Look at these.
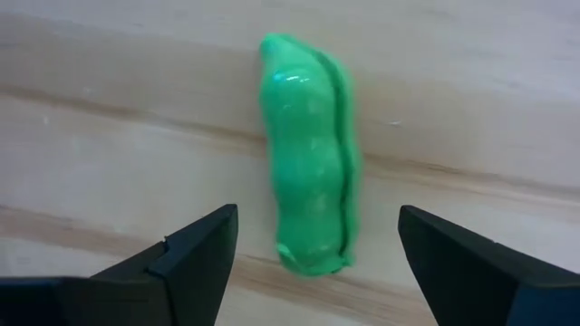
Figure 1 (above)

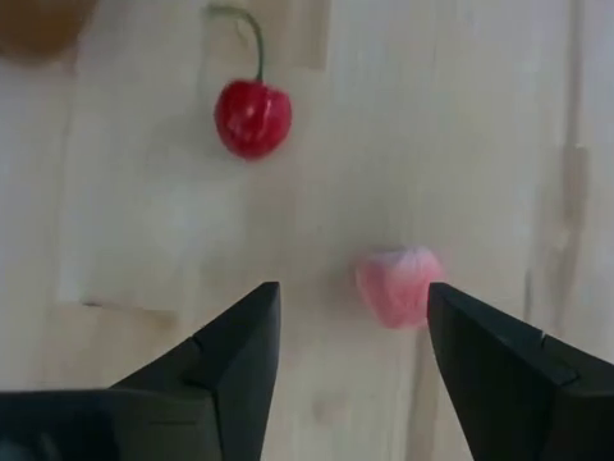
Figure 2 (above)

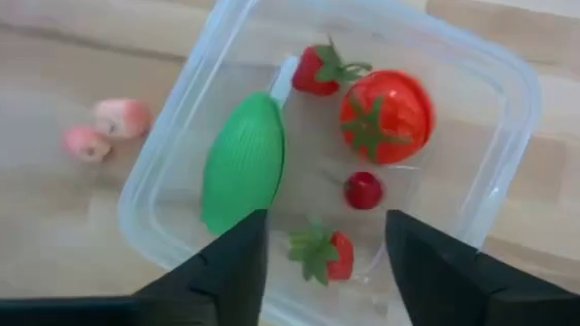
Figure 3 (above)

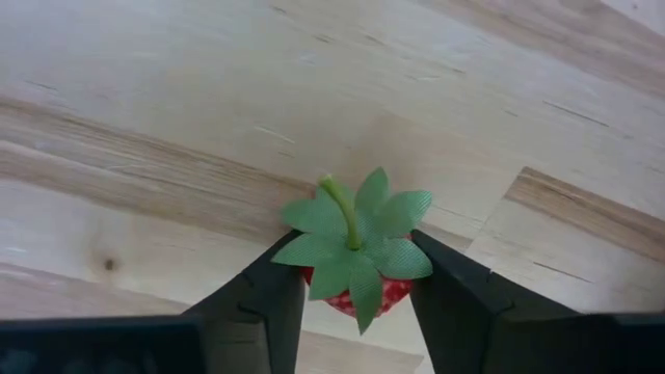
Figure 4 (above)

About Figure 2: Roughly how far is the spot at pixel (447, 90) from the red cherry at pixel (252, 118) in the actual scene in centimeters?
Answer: About 8 centimetres
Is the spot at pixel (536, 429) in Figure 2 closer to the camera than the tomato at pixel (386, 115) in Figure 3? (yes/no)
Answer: Yes
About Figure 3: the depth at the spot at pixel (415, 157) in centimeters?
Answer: About 23 centimetres
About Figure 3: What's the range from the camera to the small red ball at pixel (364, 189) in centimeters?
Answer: About 22 centimetres
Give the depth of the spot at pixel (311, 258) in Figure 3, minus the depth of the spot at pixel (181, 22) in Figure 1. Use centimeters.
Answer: 10 centimetres
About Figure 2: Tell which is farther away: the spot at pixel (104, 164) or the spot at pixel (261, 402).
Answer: The spot at pixel (104, 164)
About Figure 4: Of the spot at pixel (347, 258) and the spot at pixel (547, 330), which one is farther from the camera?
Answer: The spot at pixel (347, 258)
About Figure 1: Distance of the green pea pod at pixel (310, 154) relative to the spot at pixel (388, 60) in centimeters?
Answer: About 5 centimetres
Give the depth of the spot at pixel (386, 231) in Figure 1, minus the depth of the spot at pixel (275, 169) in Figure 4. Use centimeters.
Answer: 4 centimetres
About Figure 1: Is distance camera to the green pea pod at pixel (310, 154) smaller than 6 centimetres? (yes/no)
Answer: No
